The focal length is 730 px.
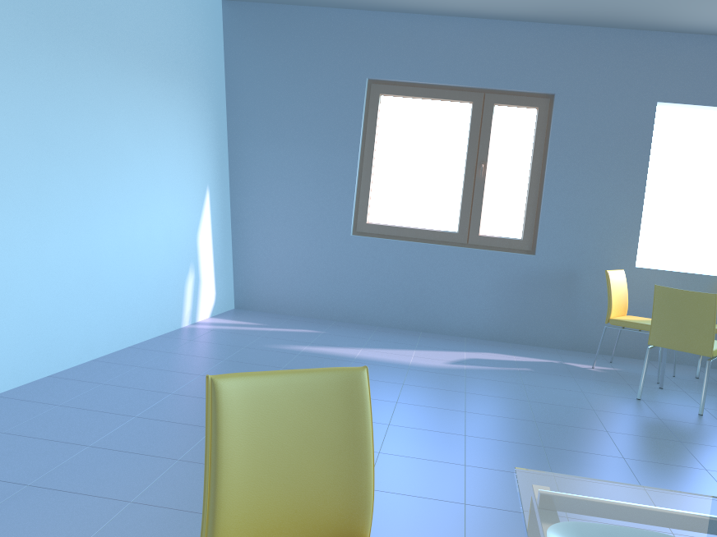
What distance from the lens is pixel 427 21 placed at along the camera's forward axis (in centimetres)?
566

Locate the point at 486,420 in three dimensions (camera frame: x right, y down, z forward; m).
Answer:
(0.63, 0.75, 3.61)

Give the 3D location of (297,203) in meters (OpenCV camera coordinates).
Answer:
(-0.50, -0.53, 5.94)

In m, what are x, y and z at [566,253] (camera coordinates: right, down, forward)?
(1.63, -0.12, 5.66)

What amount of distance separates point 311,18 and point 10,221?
3.35 metres

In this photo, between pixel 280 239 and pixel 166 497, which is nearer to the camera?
pixel 166 497

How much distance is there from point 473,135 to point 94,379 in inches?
136

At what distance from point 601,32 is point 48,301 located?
4329mm

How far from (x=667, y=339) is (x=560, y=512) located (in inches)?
137

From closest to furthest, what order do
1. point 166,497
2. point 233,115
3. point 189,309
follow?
point 166,497
point 189,309
point 233,115

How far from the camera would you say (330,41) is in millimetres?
5788

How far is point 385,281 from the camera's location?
5.89m

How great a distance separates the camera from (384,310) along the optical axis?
5.91 metres

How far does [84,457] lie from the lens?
2.66 m

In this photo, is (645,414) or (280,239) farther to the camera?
(280,239)

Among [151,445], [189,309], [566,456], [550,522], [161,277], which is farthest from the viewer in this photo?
[189,309]

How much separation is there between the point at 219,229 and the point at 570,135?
111 inches

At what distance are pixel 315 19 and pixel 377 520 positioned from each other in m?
4.43

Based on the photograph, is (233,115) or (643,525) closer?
(643,525)

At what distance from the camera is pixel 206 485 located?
4.18 feet

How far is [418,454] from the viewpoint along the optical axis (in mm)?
3040

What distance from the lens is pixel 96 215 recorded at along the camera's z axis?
3871mm

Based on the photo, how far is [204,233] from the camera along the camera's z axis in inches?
213
